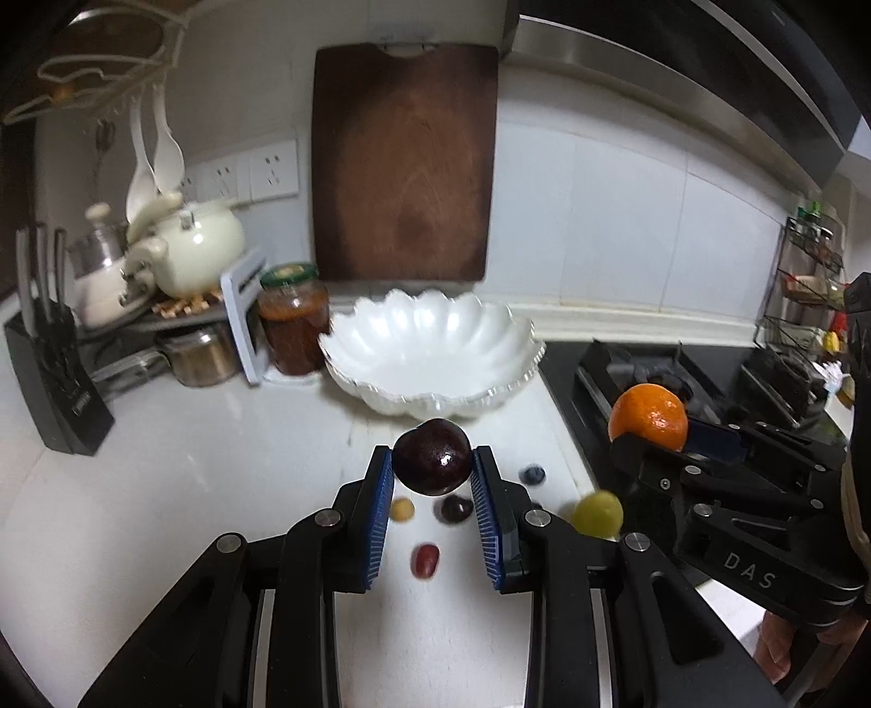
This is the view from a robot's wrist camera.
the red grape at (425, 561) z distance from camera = 231 mm
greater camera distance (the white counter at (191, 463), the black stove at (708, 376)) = the black stove
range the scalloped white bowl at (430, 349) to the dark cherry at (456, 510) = 286 mm
